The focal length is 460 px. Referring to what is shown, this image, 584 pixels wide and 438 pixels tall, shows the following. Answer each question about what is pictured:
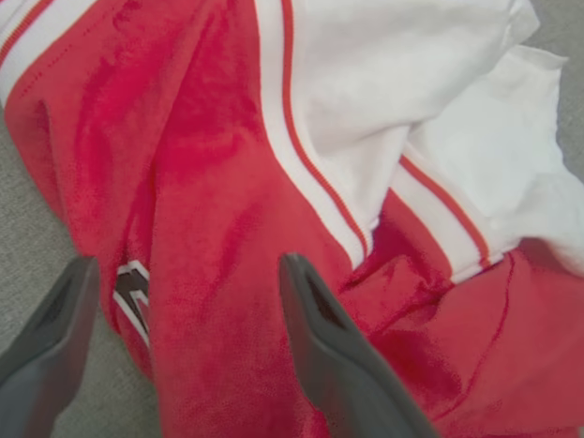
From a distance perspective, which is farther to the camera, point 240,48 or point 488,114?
point 488,114

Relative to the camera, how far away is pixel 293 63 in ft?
0.523

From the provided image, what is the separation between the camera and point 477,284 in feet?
0.567

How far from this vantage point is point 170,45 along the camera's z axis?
14.2 centimetres

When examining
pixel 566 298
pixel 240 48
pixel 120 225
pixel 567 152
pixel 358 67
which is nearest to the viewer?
pixel 120 225

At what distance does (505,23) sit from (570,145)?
0.087 meters

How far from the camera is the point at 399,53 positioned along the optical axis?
178mm

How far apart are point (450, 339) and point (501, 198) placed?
0.061m

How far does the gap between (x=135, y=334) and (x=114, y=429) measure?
3.1 centimetres

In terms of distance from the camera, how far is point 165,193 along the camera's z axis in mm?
132

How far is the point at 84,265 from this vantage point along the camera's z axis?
0.088 m

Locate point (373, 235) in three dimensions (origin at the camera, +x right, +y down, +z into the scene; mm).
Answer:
(27, 6, 174)

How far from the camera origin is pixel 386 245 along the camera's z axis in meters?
0.175

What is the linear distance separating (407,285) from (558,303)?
0.062 metres

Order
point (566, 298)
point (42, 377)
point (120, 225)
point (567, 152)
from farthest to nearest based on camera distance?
point (567, 152)
point (566, 298)
point (120, 225)
point (42, 377)

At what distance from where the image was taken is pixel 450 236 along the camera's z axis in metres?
0.174

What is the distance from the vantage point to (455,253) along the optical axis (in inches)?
6.74

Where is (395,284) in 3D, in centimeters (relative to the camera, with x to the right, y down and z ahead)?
(3.3, 2.2, 16.4)

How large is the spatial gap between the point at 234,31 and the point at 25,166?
8.1cm

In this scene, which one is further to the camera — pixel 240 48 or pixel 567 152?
pixel 567 152

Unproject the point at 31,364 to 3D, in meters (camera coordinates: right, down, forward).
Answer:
(-0.041, 0.024, 0.065)
